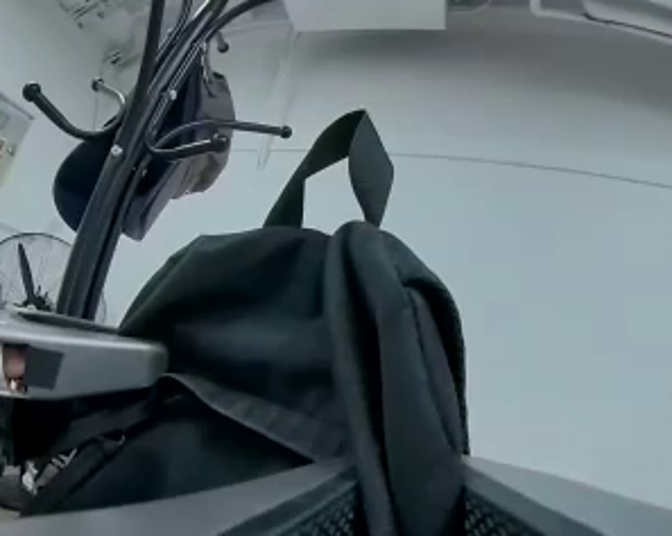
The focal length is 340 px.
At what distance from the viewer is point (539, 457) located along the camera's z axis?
96.0 cm

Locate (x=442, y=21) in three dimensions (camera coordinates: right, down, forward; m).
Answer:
(0.453, -1.201, 1.415)

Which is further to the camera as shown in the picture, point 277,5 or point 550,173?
point 277,5

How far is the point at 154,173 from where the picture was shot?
1.330 feet

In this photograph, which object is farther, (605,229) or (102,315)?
(102,315)

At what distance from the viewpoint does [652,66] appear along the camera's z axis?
120.1 cm

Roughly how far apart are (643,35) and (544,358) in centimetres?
149.3

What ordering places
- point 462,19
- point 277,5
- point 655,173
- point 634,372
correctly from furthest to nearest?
point 277,5 → point 462,19 → point 655,173 → point 634,372

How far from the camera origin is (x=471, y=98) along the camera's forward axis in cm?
146.3

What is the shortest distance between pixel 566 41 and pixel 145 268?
2.509m

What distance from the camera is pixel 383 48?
1.723 m

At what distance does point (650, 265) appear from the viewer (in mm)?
999

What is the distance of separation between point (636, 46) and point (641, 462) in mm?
2105

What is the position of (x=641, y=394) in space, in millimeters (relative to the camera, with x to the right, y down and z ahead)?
(1097, 462, 886)

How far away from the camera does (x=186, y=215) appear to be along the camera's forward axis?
177.3 cm

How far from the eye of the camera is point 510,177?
1.294 meters

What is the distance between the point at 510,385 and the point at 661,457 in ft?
2.233
